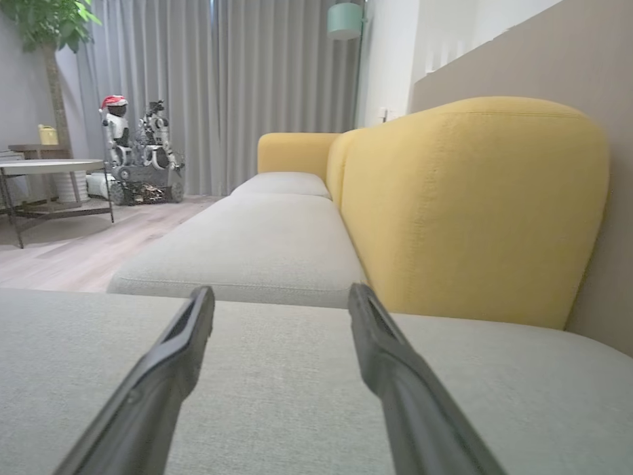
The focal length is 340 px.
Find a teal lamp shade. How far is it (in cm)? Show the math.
Position in the image: (349, 16)
Endpoints: (328, 21), (361, 21)
Apparent size = 361 − 328 = 33 px
Actual size ≈ 27.9 cm
Depth = focal length × actual size / apparent size = 340 × 27.9 / 33 = 287.5 cm
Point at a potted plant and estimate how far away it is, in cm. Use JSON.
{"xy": [51, 18], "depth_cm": 262.8}
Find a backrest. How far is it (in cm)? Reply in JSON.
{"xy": [476, 174], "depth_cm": 49.6}
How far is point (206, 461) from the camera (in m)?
0.237
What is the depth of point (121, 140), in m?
3.393
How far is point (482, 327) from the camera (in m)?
0.458
